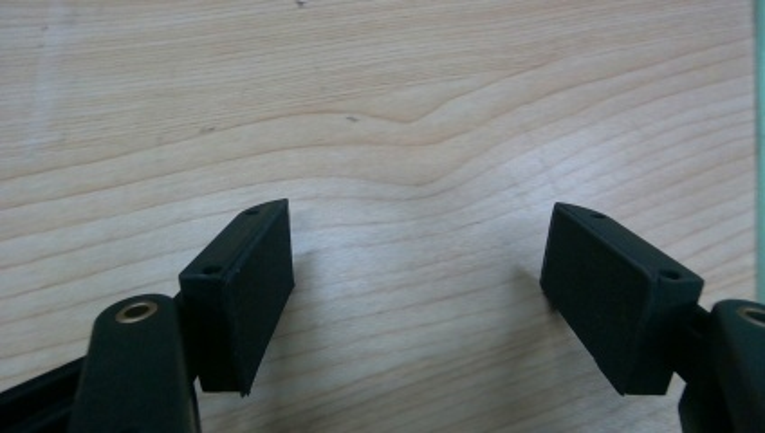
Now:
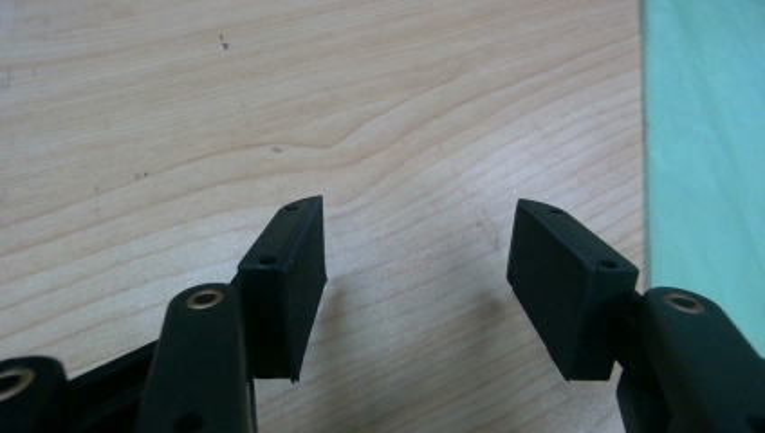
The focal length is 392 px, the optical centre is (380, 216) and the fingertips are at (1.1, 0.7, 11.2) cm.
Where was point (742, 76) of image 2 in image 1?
out of view
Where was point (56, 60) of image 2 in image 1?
[124, 1]
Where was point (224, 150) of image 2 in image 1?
[296, 113]
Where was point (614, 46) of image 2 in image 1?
[724, 47]
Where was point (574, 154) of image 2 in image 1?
[678, 160]
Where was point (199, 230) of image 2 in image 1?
[266, 194]
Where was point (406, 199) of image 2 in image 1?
[492, 188]
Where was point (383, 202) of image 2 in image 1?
[466, 188]
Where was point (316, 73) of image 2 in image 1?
[397, 42]
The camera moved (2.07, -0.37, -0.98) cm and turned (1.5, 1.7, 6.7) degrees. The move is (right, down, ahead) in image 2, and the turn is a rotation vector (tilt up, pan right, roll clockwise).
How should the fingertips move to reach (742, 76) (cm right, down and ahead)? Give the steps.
In image 1: out of view, so can't triangulate
Estimated depth ≈ 15.4 cm
Right of the camera = (x - centre x) · depth / focal length = (742 - 380) · 15.4 / 392 = 14.2 cm
Down from the camera = (y - centre y) · depth / focal length = (76 - 216) · 15.4 / 392 = -5.5 cm
From the fingertips = (right, down, depth) - fingertips = (14.2, -5.5, 15.4) - (1.1, 0.7, 11.2) = (13.1, -6.2, 4.2) cm
Between the fingers? no
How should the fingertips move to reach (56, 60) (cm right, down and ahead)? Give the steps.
In image 1: (124, 1)
Lens distortion: small
Without the rotation = (124, 1) rotated by (-1.5, -1.7, -6.7) degrees = (87, 42)
Parallax in x = 87 - 56 = 31 px
Pixels from centre = 87 - 380 = -293 px
Depth = (focal length · move right - pixels from centre · move ahead) / parallax = (392 · 2.07 - (-293) · (-0.98)) / 31 = (811.44 - 287.14) / 31 = 524.3 / 31 = 16.9 cm
Right of the camera ≈ -14.1 cm
Down from the camera ≈ -6.8 cm
From the fingertips = (right, down, depth) - fingertips = (-14.1, -6.8, 16.9) - (1.1, 0.7, 11.2) = (-15.2, -7.5, 5.7) cm
Between the fingers? no
